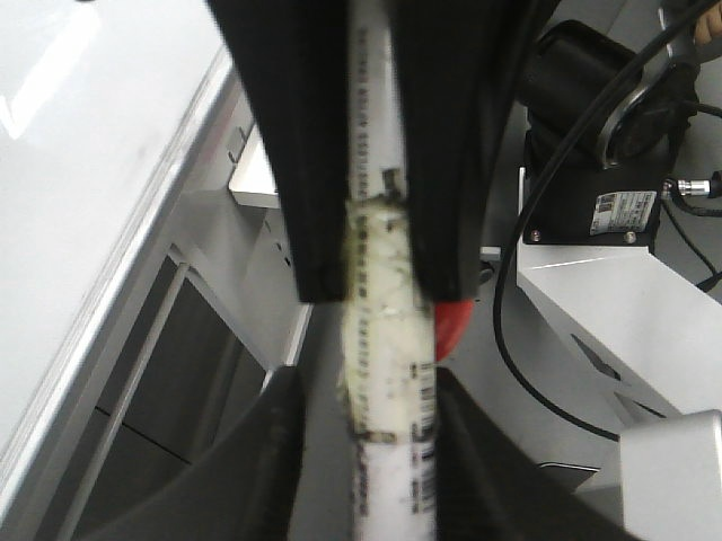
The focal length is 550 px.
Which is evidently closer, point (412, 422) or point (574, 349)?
point (412, 422)

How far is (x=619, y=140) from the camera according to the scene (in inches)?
13.60

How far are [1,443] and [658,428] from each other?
354mm

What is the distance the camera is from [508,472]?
76 mm

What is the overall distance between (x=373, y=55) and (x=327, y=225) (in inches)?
1.08

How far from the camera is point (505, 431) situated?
1.068m

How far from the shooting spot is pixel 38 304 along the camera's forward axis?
1.203 feet

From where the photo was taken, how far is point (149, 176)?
1.472ft

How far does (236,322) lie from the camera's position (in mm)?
652

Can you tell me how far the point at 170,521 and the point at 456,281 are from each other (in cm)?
5.1

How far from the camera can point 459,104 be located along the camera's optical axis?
0.261 feet

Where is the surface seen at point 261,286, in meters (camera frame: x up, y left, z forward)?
(-0.050, 0.129, 0.713)

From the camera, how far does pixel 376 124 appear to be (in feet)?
0.277

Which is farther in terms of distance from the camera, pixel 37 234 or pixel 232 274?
pixel 232 274

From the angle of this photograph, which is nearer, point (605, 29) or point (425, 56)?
point (425, 56)

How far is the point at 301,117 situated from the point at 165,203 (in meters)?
0.394

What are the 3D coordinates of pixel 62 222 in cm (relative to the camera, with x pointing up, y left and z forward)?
(1.8, 20.9, 39.2)

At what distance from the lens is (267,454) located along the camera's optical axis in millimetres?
78

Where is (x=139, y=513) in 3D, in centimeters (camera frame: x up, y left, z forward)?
(-3.0, 2.5, 6.4)

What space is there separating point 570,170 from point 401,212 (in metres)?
0.329

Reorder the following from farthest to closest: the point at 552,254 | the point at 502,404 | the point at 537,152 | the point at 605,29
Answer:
the point at 502,404, the point at 552,254, the point at 537,152, the point at 605,29

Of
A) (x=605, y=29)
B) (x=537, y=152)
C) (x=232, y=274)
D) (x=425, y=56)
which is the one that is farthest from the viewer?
(x=232, y=274)

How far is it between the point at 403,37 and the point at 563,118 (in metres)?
0.313
